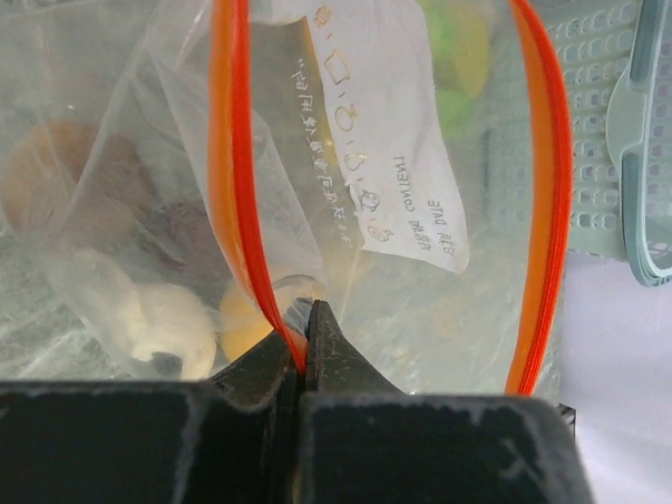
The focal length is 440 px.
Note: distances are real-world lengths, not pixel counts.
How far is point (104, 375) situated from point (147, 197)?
0.400 feet

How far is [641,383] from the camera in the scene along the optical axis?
65.4 centimetres

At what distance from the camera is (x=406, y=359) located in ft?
1.529

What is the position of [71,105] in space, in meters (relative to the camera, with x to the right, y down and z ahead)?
(-0.158, -0.088, 0.257)

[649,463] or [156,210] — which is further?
[649,463]

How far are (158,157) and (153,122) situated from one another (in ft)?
0.078

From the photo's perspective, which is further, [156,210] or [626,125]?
[626,125]

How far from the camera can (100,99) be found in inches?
10.52

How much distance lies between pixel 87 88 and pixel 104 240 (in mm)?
94

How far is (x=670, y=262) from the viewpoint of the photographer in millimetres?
425

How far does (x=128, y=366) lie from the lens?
0.299 meters

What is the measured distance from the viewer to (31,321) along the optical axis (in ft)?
0.842

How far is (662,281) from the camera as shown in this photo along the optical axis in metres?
0.406

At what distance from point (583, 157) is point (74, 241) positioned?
425 mm

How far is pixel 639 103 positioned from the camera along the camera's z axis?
1.160ft

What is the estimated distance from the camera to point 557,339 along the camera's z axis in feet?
2.265

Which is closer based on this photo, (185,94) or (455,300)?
(185,94)

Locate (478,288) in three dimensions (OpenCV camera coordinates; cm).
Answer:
(17.3, 4.4, 53.0)

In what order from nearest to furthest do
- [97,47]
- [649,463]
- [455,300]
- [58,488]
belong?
[58,488] < [97,47] < [455,300] < [649,463]

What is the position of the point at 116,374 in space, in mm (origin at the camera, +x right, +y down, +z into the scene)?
(-149, 83, 291)

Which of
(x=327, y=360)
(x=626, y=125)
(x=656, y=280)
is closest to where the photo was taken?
(x=327, y=360)

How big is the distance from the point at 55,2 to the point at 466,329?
0.483 metres

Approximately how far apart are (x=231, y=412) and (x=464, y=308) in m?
0.506
